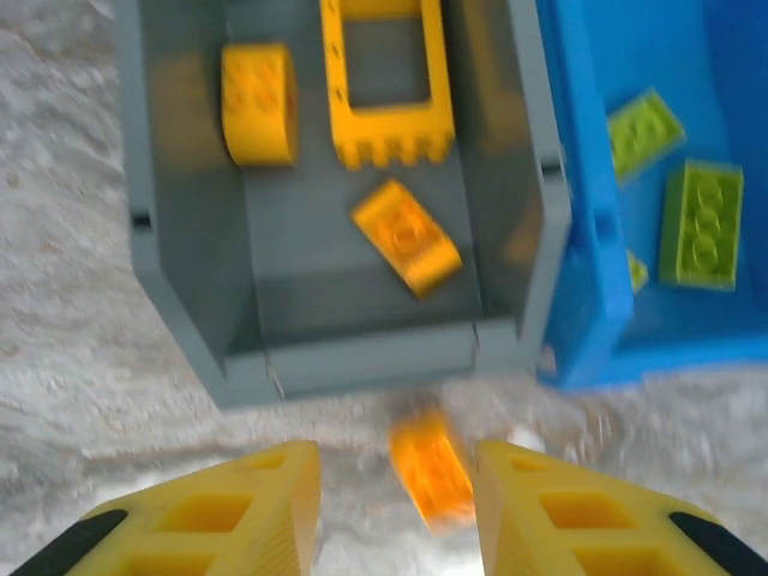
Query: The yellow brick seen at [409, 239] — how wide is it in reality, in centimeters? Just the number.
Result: 3.2
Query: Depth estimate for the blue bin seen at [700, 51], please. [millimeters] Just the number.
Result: 283
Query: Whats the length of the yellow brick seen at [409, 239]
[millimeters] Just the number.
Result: 59
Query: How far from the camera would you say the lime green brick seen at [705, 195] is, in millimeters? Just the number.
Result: 257
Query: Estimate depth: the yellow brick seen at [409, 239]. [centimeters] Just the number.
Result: 25.0
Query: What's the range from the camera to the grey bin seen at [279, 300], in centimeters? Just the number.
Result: 26.9
